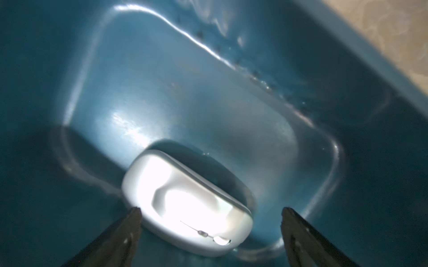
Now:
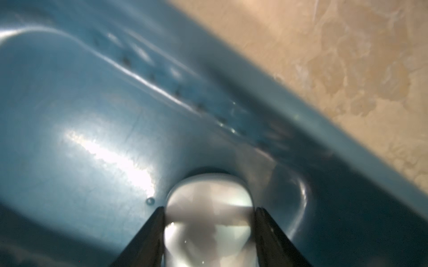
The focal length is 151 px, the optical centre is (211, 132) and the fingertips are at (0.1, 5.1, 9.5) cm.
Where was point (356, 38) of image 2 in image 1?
[396, 17]
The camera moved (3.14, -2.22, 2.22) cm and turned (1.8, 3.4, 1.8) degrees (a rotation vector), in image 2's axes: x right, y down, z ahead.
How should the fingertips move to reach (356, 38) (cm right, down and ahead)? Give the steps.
In image 1: (396, 17)
Lens distortion: small
With the camera's turn undone = (396, 17) rotated by (-1.8, -3.4, -1.8) degrees = (368, 26)
Shift in x = 368 − 356 = 12 px
Pixels from centre = 368 − 211 = 157 px
Depth = (focal length × move right − pixels from centre × move ahead) / shift = (151 × 3.14 − 157 × 2.22) / 12 = (474.14 − 348.54) / 12 = 125.6 / 12 = 10.5 cm
Right of the camera ≈ 10.2 cm
Down from the camera ≈ -6.1 cm
Offset = (right, down, depth) − fingertips = (10.2, -6.1, 10.5) − (0.1, 5.1, 9.5) = (10.1, -11.2, 1.0) cm
Between the fingers? no
